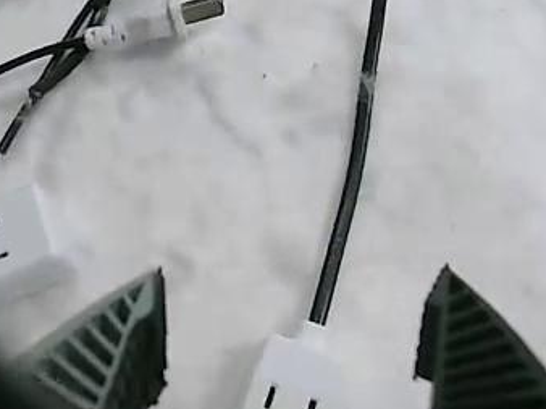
far object the point at [92, 361] vs the point at [454, 172]: The point at [454, 172]
farther item, the point at [511, 367] vs the point at [117, 138]: The point at [117, 138]
the point at [393, 379] camera range: 213 millimetres
3D dist the point at [92, 361] to the point at [67, 282]: 128 millimetres
